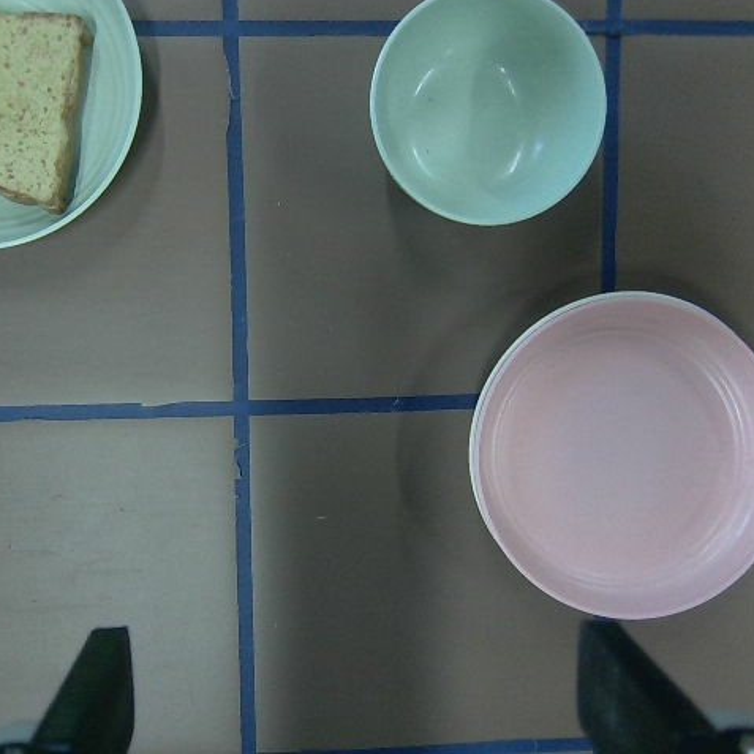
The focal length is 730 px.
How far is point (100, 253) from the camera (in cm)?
46.7
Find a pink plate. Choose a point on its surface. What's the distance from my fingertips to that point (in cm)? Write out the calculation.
Where the fingertips would meet: at (350, 640), depth ~ 16.0 cm
Pink plate: at (631, 446), depth ~ 48.5 cm
Forward = object depth - fingertip depth = 48.5 - 16.0 = 32.5 cm
Right of the fingertips ~ 21.1 cm
Down from the fingertips ~ -1.2 cm
Total distance = sqrt(forward**2 + right**2 + down**2) = sqrt(32.5**2 + 21.1**2 + (-1.2)**2) = 38.8 cm
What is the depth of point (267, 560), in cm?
48.7
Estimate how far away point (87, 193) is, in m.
0.449
